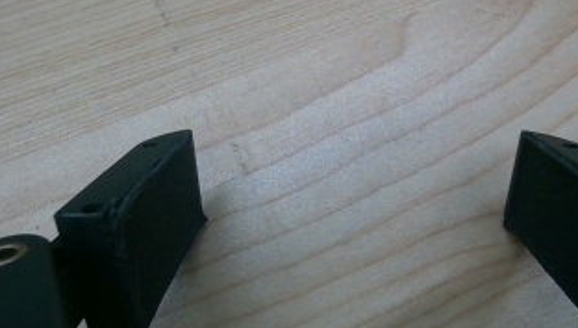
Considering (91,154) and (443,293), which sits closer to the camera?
(443,293)

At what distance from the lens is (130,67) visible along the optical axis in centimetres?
12.8

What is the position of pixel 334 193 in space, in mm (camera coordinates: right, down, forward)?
(12, 8, 108)

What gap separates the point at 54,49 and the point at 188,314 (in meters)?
0.093

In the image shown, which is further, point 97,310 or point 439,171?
point 439,171

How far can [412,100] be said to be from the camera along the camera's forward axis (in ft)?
0.387

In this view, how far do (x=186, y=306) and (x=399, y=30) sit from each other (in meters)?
0.104

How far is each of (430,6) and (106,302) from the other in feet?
0.414

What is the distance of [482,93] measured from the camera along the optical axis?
117 mm

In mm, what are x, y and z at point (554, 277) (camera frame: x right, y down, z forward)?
(56, 24, 79)

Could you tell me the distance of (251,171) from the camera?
11.2cm

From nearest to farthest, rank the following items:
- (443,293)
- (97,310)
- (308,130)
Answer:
1. (97,310)
2. (443,293)
3. (308,130)

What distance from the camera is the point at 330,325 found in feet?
0.312

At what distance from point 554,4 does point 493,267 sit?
0.096 metres

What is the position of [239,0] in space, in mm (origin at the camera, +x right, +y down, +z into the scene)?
(-16, -55, 137)

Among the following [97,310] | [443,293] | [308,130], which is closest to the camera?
[97,310]

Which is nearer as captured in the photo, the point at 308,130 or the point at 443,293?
the point at 443,293

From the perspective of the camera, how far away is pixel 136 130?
0.120 m

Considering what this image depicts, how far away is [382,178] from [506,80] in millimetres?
53

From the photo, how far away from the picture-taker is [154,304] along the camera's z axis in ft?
0.255

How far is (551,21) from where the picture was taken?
0.127m

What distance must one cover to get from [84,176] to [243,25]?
0.066 m

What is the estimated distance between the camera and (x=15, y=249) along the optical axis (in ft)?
0.225
